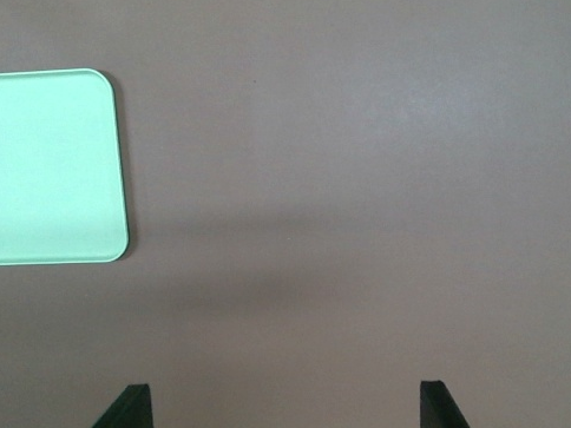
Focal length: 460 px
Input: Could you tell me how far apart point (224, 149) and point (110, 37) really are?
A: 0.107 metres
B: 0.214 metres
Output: B
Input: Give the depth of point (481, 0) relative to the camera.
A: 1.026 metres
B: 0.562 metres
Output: B
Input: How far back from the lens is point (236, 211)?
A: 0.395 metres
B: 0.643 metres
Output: B
